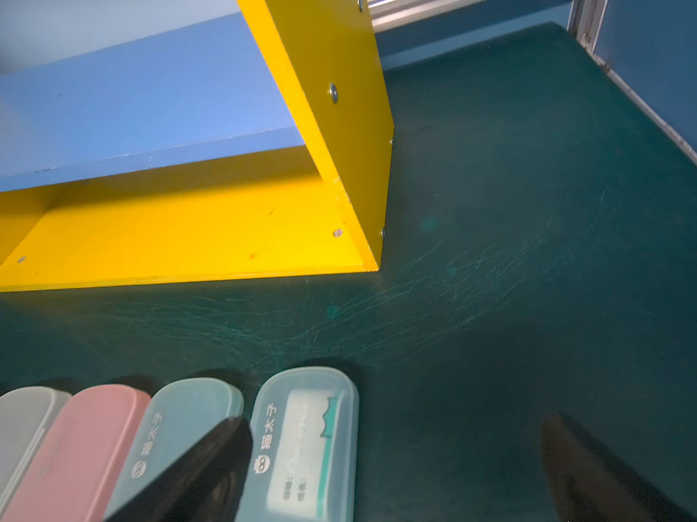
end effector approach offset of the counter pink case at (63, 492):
0.065 m
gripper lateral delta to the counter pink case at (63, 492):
Left 0.238 m
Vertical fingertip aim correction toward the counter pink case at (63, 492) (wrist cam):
Down
